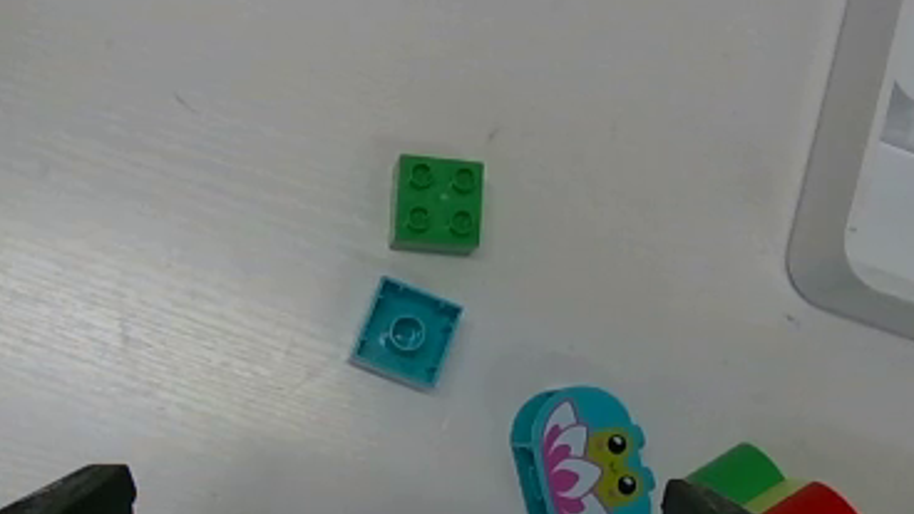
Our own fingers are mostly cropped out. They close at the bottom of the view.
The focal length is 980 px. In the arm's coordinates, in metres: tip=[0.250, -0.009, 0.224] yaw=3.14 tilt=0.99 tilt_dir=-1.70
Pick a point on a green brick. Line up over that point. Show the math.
Green brick: at (438, 202)
Going straight down, the gripper lands at: (307, 485)
Offset right in the picture ≈ 0.044 m
Offset up in the picture ≈ 0.103 m
Picture right, in the arm's axes = (cos(yaw), sin(yaw)) = (cos(3.14), sin(3.14)) = (-1.000, 0.002)
Picture up, in the arm's axes = (-sin(yaw), cos(yaw)) = (-0.002, -1.000)
Move = offset right * picture right + offset up * picture up = 0.044 * (-1.000, 0.002) + 0.103 * (-0.002, -1.000) = (-0.044, -0.103) m
New position = tip + move = (0.250, -0.009) + (-0.044, -0.103) = (0.206, -0.112) m
Distance to move = sqrt((-0.044)^2 + (-0.103)^2) = 0.112 m
Lined up before the move (within 0.02 m)? 0.112 >= 0.02, so no
